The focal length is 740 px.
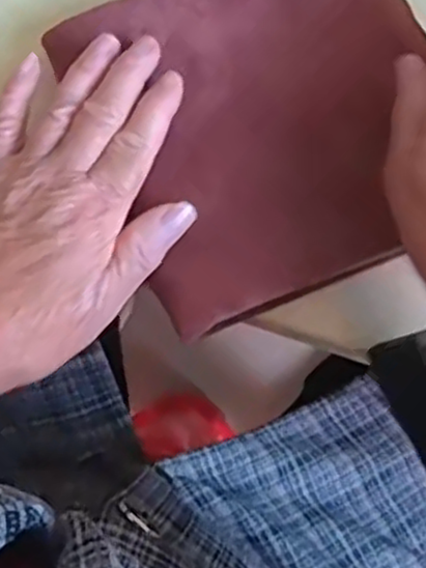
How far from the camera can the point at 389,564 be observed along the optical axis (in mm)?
496

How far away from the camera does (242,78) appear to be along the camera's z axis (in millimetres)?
343

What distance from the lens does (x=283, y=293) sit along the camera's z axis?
329 mm

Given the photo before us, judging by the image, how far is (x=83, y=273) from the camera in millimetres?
294

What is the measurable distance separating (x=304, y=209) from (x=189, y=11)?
0.116 m

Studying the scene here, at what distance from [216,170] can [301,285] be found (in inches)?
2.50

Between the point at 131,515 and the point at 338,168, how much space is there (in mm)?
180

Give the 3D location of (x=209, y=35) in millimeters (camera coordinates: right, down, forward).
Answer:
(-1, -120, 351)

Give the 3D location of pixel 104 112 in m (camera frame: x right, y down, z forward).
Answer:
(-0.047, -0.074, 0.315)

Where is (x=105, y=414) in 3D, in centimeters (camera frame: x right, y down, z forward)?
(-7.3, 8.8, 51.4)

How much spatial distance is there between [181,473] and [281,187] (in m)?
0.212

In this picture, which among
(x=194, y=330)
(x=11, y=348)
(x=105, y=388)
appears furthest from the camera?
(x=105, y=388)

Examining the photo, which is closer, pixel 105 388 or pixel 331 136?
pixel 331 136

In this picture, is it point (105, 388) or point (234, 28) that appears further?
point (105, 388)

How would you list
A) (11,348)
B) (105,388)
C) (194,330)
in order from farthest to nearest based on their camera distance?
(105,388) → (194,330) → (11,348)

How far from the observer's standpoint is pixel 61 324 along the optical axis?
295 mm

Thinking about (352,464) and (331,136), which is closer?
(331,136)

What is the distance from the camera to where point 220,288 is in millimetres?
326

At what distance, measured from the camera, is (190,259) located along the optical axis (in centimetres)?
32.6

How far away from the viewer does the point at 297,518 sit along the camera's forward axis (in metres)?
0.486

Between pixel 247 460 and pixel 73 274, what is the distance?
0.245 meters

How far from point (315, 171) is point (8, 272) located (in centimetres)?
14.0

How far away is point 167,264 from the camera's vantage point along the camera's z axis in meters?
0.323
